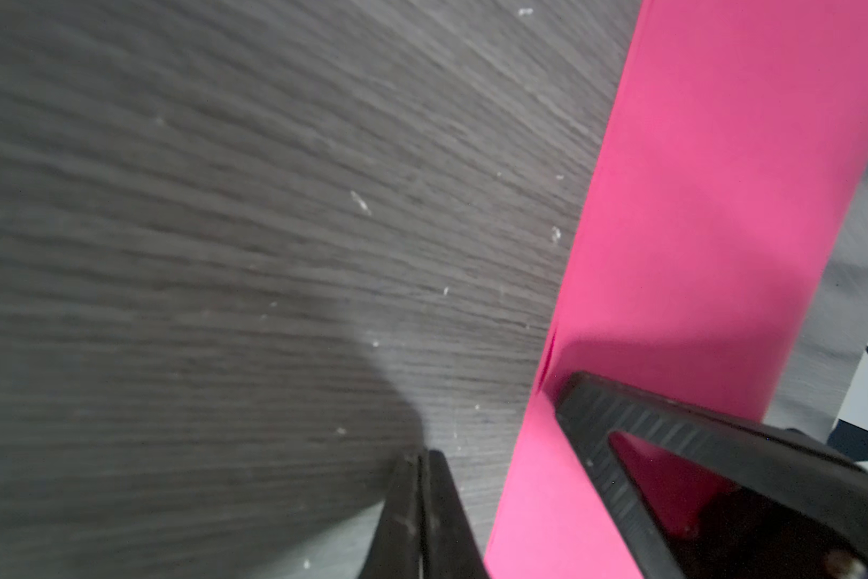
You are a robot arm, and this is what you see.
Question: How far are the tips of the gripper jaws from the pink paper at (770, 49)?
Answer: approximately 16.7 cm

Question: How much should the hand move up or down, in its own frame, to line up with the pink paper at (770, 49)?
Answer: up: 9.6 cm

